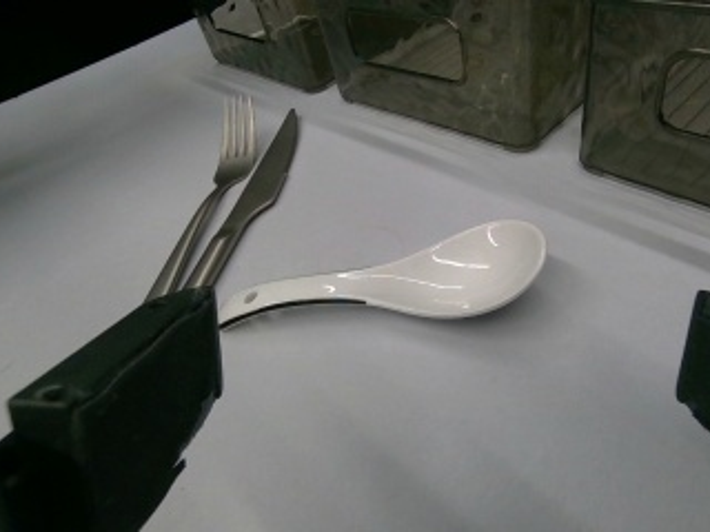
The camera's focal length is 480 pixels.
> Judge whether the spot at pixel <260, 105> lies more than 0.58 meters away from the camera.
No
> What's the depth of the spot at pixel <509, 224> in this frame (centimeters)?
17.8 centimeters
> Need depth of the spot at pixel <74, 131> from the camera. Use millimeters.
406 millimeters
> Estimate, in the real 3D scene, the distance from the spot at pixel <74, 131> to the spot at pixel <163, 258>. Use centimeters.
22.4 centimeters
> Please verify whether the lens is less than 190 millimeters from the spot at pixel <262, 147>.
No
